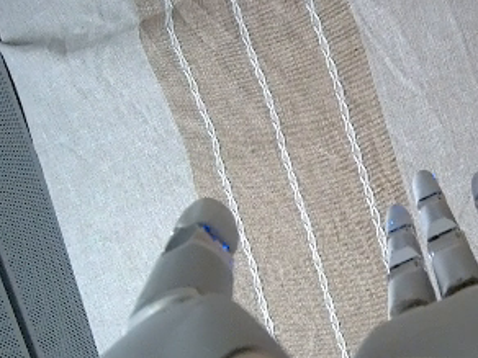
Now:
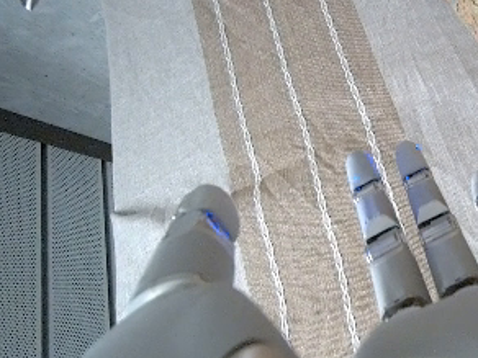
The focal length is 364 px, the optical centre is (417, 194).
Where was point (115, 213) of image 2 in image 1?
[3, 43]
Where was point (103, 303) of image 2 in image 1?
[30, 154]
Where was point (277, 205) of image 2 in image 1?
[195, 36]
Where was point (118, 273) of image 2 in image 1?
[27, 112]
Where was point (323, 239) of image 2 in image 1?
[251, 76]
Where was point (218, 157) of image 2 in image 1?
out of view
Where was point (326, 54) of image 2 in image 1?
out of view
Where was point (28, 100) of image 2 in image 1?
out of view
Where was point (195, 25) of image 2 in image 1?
out of view
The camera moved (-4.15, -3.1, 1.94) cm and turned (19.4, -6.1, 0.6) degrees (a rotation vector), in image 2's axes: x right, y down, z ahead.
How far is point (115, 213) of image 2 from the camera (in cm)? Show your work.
In image 1: (3, 43)
Lens distortion: small, but non-square pixels can throw off triangulation
Depth ≈ 70.8 cm
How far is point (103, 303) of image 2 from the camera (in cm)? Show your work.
In image 1: (30, 154)
Lens distortion: small, but non-square pixels can throw off triangulation
Depth ≈ 132.5 cm
